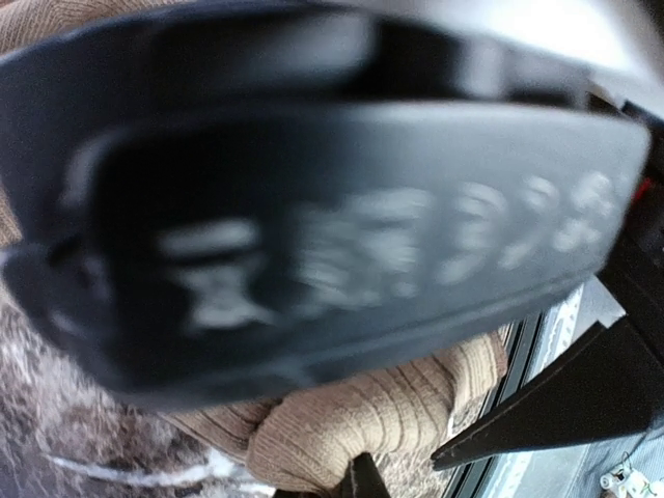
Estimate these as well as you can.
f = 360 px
depth of the spot at [302, 453]
a: 0.009 metres
b: 0.018 metres
c: 0.066 metres
d: 0.034 metres

c

Find the distance between the spot at [99, 468] and the camera.
a: 0.039 metres
b: 0.193 metres
c: 0.066 metres
d: 0.113 metres

c

What's the camera's distance to the spot at [74, 418]?
a: 0.129 metres
b: 0.063 metres

b

depth of the spot at [596, 286]
a: 0.443 metres
b: 0.283 metres
c: 0.115 metres
d: 0.180 metres

b

Guess how far the spot at [80, 379] is from the lens.
a: 0.065 metres
b: 0.109 metres
c: 0.038 metres

a

Are the camera and the spot at [437, 400] separated by more than 0.1 metres?
a: No
b: Yes

a

